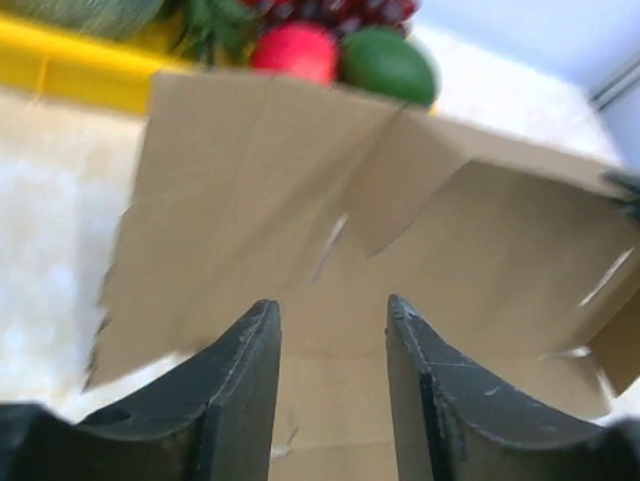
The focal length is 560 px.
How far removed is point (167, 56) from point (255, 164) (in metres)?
0.225

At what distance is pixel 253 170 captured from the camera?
0.259m

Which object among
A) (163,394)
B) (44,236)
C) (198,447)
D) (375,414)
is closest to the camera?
(198,447)

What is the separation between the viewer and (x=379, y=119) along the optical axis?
0.262 m

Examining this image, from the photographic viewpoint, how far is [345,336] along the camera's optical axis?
14.49 inches

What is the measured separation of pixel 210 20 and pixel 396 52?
140mm

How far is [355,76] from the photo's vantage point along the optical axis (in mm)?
418

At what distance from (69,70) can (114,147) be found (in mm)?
57

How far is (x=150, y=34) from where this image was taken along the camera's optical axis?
17.39 inches

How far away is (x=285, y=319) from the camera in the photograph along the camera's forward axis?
33.9cm

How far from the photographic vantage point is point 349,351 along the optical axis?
15.05 inches

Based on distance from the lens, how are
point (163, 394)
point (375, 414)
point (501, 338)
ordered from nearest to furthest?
point (163, 394)
point (375, 414)
point (501, 338)

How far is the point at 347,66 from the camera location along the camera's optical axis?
1.378 ft

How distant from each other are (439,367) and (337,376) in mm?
289

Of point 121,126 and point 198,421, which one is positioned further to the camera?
point 121,126

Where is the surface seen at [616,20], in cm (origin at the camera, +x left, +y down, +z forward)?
(-42.0, -31.1, 77.4)

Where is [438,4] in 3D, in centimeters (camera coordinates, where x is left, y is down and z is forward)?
(-14.9, -29.7, 69.7)

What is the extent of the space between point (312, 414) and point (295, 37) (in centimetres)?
26.8

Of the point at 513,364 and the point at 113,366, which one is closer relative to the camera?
the point at 113,366

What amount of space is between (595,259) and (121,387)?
31.8 cm

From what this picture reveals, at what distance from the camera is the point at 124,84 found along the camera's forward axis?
363 millimetres

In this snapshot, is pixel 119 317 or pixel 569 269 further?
pixel 569 269

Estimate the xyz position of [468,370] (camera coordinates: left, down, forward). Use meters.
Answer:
(-0.025, 0.022, 0.093)
